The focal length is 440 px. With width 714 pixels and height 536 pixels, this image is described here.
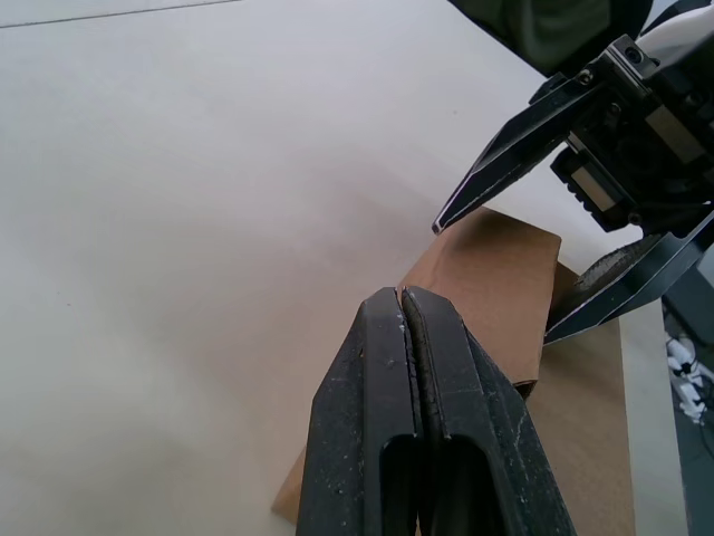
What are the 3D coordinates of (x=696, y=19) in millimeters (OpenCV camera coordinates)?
(105, -77, 135)

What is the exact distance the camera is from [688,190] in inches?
5.63

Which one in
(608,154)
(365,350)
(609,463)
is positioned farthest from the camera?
(608,154)

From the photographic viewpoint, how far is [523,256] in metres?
0.129

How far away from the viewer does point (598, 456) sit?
0.111m

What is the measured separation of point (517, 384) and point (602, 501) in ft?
0.114

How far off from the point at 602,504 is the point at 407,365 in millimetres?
77

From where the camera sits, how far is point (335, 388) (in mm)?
66

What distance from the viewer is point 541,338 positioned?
0.112 meters

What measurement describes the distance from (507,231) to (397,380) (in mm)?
86

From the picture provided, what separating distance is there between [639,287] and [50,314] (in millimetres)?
177

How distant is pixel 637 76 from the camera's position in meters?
0.141

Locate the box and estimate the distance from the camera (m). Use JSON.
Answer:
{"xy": [491, 262], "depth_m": 0.125}

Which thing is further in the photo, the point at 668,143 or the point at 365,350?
the point at 668,143

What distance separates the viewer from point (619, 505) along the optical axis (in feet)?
0.349

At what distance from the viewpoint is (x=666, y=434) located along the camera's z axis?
0.250 metres

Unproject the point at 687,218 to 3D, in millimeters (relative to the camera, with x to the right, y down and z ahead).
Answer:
(105, -15, 138)

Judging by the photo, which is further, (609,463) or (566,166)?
(566,166)
